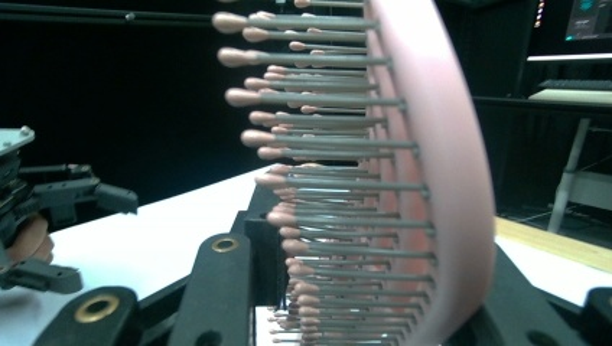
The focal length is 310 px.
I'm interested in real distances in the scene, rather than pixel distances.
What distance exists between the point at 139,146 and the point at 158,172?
0.386ft

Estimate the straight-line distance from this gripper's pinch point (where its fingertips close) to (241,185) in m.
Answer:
0.49

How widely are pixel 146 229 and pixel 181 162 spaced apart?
80.1 cm

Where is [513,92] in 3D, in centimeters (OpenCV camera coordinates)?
(90.4, -35.2, 134.7)

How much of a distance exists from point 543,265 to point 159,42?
3.778ft

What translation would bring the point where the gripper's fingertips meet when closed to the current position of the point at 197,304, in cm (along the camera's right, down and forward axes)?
(-2.9, 1.6, -5.5)

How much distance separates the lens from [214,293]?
0.197ft

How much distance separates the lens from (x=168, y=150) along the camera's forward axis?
1.15 metres

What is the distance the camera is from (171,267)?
0.37m

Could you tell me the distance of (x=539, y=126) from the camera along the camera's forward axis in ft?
4.60

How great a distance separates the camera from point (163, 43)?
1.04 m

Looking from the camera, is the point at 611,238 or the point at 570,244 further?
the point at 611,238

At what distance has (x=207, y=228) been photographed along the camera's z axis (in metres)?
0.45

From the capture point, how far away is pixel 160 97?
108.3 cm

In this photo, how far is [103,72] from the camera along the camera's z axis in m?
0.94

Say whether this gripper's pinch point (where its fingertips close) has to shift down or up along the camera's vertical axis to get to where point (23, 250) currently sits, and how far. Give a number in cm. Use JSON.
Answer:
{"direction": "down", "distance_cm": 5.4}

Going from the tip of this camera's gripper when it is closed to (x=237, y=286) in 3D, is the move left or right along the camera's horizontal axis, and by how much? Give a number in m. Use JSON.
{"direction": "left", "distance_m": 0.022}

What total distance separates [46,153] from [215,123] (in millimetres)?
550

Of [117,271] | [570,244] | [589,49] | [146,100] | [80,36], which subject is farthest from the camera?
[589,49]

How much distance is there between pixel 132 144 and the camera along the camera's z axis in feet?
3.45

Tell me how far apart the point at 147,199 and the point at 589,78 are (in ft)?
5.80

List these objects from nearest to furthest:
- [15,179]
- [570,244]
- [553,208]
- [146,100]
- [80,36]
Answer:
[15,179] < [570,244] < [80,36] < [146,100] < [553,208]

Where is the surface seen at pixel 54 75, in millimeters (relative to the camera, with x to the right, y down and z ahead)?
(-697, -274, 865)

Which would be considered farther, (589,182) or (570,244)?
(589,182)

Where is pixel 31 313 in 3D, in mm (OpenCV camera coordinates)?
(-263, 134, 300)

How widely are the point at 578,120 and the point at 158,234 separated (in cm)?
161.5

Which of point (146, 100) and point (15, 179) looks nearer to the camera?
point (15, 179)
